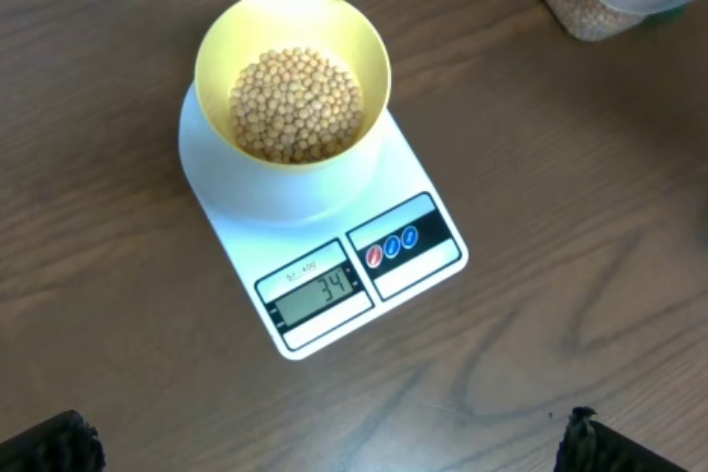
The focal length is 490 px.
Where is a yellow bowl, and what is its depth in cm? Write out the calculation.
Location: (263, 25)
Endpoints: (196, 84), (390, 84)
Apparent size = 390 − 196 = 194 px
Physical size ≈ 11.9 cm
Distance from the camera = focal length × physical size ÷ apparent size = 490 × 11.9 ÷ 194 = 30.1 cm
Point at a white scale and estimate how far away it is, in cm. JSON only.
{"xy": [331, 270], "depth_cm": 34.4}
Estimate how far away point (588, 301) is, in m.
0.364
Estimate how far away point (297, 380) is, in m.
0.350
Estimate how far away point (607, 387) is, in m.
0.354
